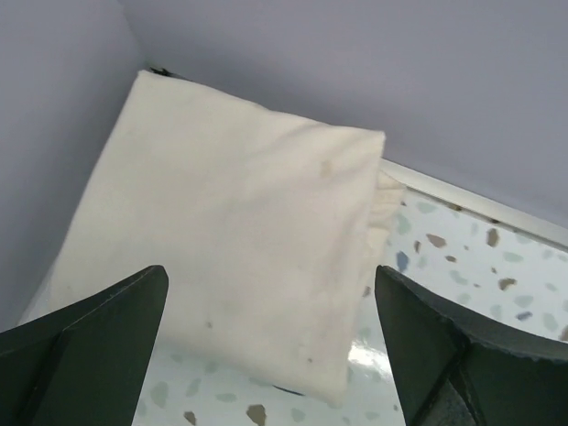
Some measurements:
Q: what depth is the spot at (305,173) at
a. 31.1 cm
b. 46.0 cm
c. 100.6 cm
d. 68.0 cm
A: a.
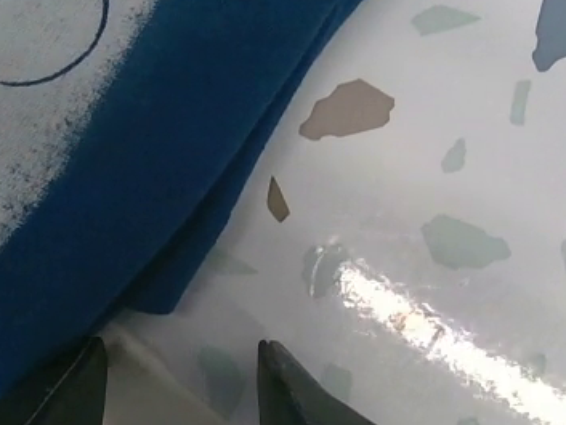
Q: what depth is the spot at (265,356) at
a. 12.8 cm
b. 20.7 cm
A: a.
